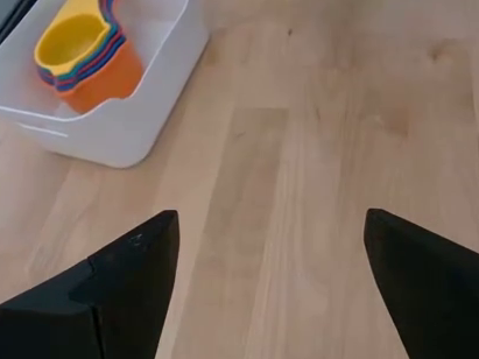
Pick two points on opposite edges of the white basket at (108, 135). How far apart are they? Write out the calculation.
Physical span ≈ 15.2 cm
Opposite edges: (38, 0), (181, 90)
Span in the image = sqrt((181 - 38)^2 + (90 - 0)^2) = 169 px
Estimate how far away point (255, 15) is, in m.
0.387
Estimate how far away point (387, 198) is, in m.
0.259
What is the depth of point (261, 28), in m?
0.375
